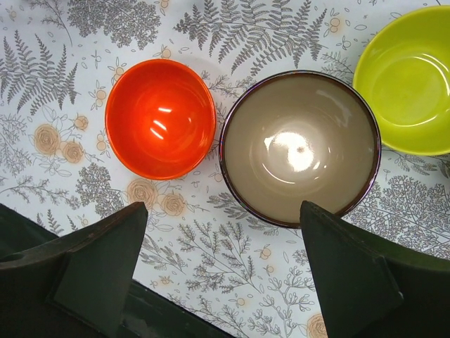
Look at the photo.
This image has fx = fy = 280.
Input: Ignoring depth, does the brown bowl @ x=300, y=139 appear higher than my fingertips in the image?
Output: yes
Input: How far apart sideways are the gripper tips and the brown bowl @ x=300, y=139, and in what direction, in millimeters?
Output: 67 mm right
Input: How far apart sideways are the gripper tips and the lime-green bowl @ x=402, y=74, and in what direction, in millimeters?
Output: 163 mm right
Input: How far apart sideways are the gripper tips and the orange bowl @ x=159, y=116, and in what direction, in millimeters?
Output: 66 mm left
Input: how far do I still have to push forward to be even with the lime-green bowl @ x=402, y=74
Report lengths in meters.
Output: 0.149 m
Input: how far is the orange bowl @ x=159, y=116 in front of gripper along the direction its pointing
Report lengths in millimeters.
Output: 145 mm
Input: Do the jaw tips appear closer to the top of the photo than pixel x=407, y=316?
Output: yes
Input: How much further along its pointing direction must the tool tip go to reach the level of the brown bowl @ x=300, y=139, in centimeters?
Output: 9.7 cm
